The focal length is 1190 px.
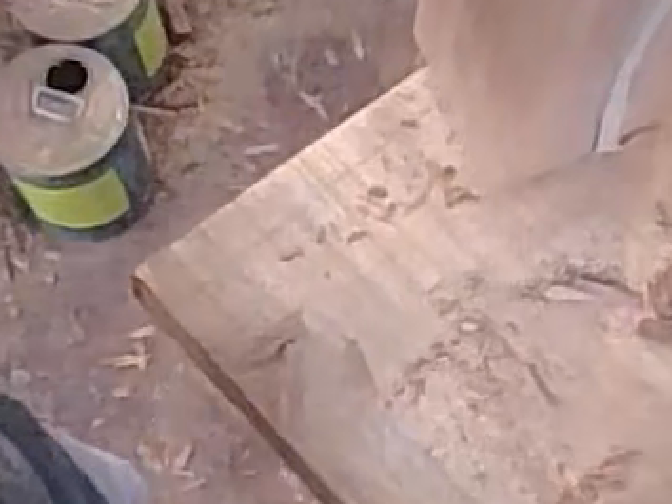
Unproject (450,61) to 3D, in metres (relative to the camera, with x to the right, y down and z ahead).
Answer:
(0.056, -0.094, 0.586)

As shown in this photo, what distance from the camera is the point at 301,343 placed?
576mm

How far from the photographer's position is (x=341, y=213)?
60.2 centimetres

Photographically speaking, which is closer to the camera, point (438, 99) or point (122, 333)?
point (438, 99)

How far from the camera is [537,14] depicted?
48.7 centimetres

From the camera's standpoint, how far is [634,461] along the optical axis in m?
0.551

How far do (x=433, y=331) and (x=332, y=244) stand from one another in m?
0.068

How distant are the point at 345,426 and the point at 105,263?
93.0cm

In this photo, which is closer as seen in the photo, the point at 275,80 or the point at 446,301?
the point at 446,301

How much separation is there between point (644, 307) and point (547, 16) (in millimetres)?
166

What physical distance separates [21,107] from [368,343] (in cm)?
84.9

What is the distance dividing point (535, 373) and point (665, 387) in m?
0.061

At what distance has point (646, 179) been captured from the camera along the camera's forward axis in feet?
1.974

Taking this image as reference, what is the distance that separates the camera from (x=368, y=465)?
553mm

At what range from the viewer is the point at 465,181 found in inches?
23.85

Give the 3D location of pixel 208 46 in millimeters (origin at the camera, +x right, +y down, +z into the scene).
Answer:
(-162, -261, 1517)

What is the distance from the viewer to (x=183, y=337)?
58.1 cm

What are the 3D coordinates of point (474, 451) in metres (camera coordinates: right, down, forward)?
(0.065, 0.093, 0.553)

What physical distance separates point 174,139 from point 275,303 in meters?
0.947

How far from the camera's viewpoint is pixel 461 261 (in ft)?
1.938

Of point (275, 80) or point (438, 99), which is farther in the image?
point (275, 80)
